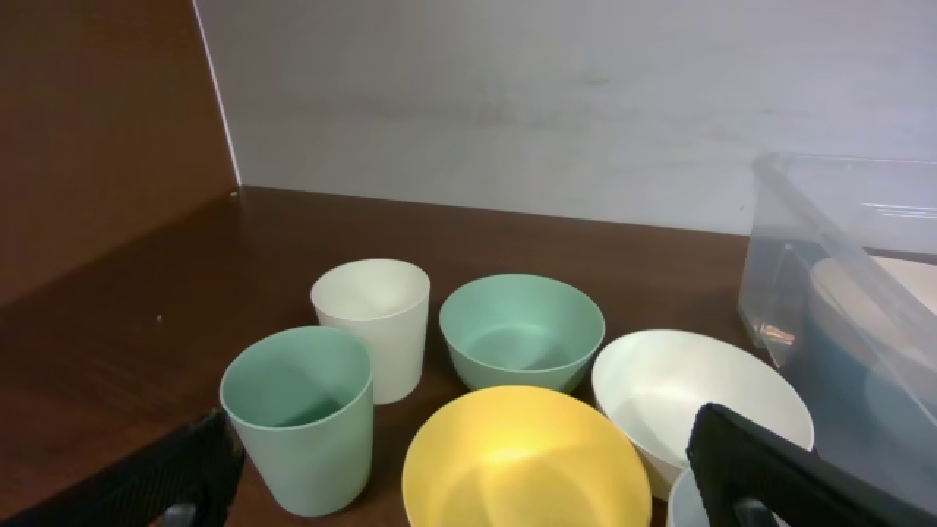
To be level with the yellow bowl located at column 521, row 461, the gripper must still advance 13.5 cm.
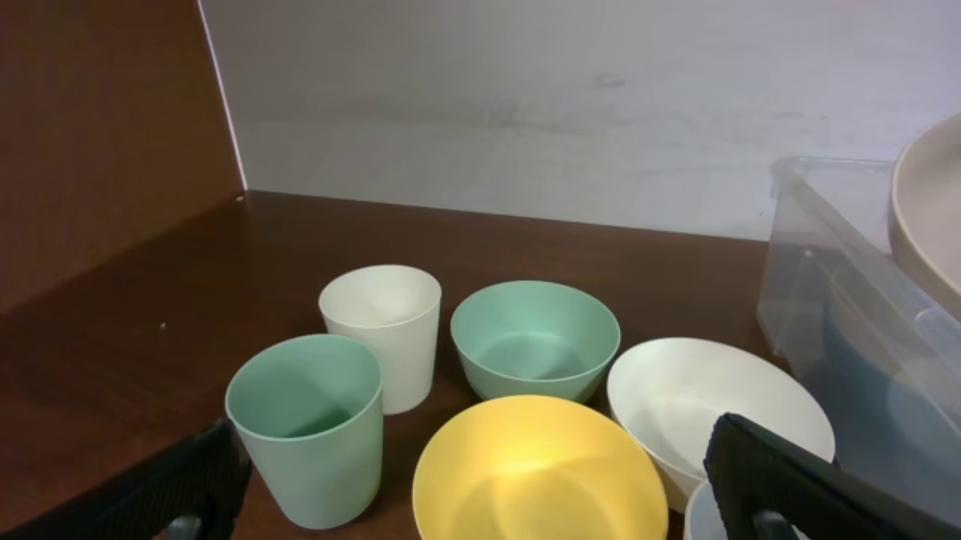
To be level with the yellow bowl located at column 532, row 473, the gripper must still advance 13.5 cm.
